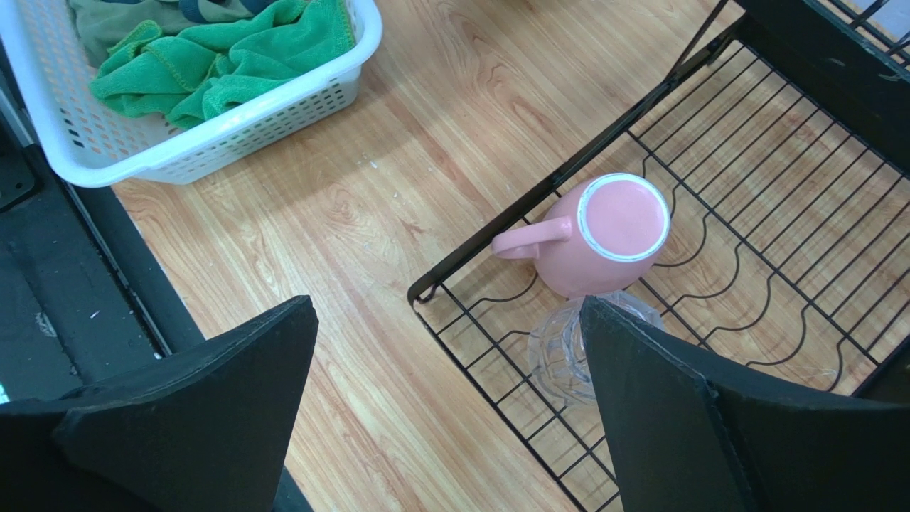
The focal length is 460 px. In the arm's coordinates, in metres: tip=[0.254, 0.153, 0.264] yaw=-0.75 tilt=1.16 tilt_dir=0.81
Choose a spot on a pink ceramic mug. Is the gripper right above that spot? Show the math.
Pink ceramic mug: at (598, 235)
Going straight down, the gripper lands at: (445, 355)
Gap right in the image ≈ 0.094 m
Gap up in the image ≈ 0.063 m
Image right, in the arm's axes = (cos(yaw), sin(yaw)) = (cos(-0.75), sin(-0.75)) = (0.732, -0.682)
Image up, in the arm's axes = (-sin(yaw), cos(yaw)) = (0.682, 0.732)
Move = gap right * image right + gap up * image up = 0.094 * (0.732, -0.682) + 0.063 * (0.682, 0.732) = (0.112, -0.018) m
Goal = tip + move = (0.254, 0.153) + (0.112, -0.018) = (0.366, 0.135) m
Distance to move = sqrt(0.112^2 + (-0.018)^2) = 0.113 m
Lined up (within 0.02 m)? 0.113 >= 0.02, so no
